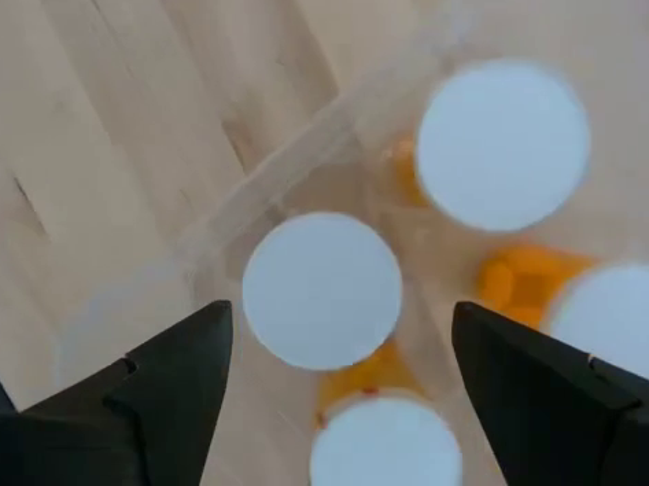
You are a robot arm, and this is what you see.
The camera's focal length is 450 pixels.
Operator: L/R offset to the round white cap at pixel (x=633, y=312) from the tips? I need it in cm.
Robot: right by 8.4 cm
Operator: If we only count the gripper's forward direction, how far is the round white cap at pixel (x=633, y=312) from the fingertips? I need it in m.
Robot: 0.017 m
